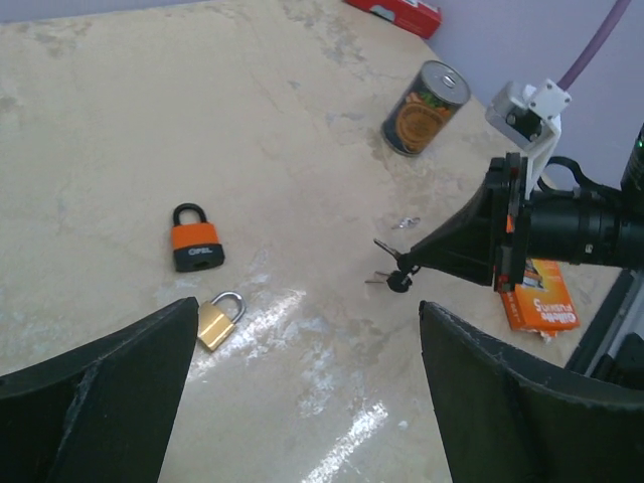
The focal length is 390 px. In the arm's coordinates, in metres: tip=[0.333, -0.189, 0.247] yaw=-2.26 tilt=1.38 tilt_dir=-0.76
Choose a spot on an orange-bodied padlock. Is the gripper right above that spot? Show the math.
Orange-bodied padlock: pixel (197, 249)
Where the gripper would land: (226, 400)
Error right in the image ≈ -0.045 m
Error up in the image ≈ 0.127 m
Image right, in the arm's axes = (cos(yaw), sin(yaw)) = (cos(-2.26), sin(-2.26)) = (-0.636, -0.772)
Image up, in the arm's axes = (-sin(yaw), cos(yaw)) = (0.772, -0.636)
Move = error right × image right + error up × image up = -0.045 × (-0.636, -0.772) + 0.127 × (0.772, -0.636) = (0.127, -0.046) m
Target = tip + move = (0.333, -0.189) + (0.127, -0.046) = (0.460, -0.235) m
Length of the move = √(0.127² + (-0.046)²) = 0.135 m
Lined up (within 0.02 m)? 0.135 ≥ 0.02, so no
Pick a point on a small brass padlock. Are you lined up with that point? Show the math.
Small brass padlock: pixel (215, 326)
Where the gripper would land: (226, 400)
Error right in the image ≈ -0.018 m
Error up in the image ≈ 0.060 m
Image right, in the arm's axes = (cos(yaw), sin(yaw)) = (cos(-2.26), sin(-2.26)) = (-0.636, -0.772)
Image up, in the arm's axes = (-sin(yaw), cos(yaw)) = (0.772, -0.636)
Move = error right × image right + error up × image up = -0.018 × (-0.636, -0.772) + 0.060 × (0.772, -0.636) = (0.058, -0.024) m
Target = tip + move = (0.333, -0.189) + (0.058, -0.024) = (0.391, -0.213) m
Length of the move = √(0.058² + (-0.024)²) = 0.063 m
Lined up (within 0.02 m)? 0.063 ≥ 0.02, so no
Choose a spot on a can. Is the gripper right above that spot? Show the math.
Can: pixel (437, 93)
Where the gripper would land: (226, 400)
Error right in the image ≈ 0.198 m
Error up in the image ≈ 0.347 m
Image right, in the arm's axes = (cos(yaw), sin(yaw)) = (cos(-2.26), sin(-2.26)) = (-0.636, -0.772)
Image up, in the arm's axes = (-sin(yaw), cos(yaw)) = (0.772, -0.636)
Move = error right × image right + error up × image up = 0.198 × (-0.636, -0.772) + 0.347 × (0.772, -0.636) = (0.142, -0.374) m
Target = tip + move = (0.333, -0.189) + (0.142, -0.374) = (0.475, -0.563) m
Length of the move = √(0.142² + (-0.374)²) = 0.400 m
Lined up (within 0.02 m)? 0.400 ≥ 0.02, so no
